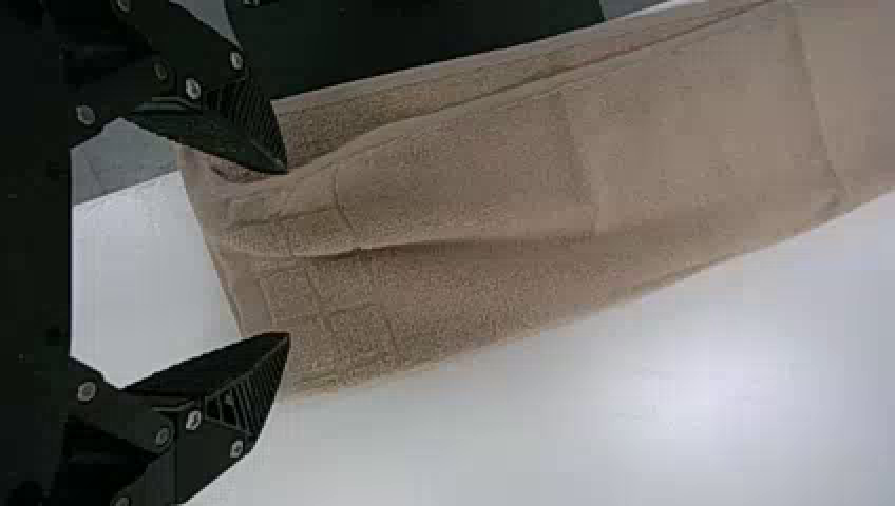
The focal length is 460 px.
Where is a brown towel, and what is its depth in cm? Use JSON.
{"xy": [526, 180], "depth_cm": 27.0}
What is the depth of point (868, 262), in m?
0.359
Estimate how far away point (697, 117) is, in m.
0.301
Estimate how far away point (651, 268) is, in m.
0.297
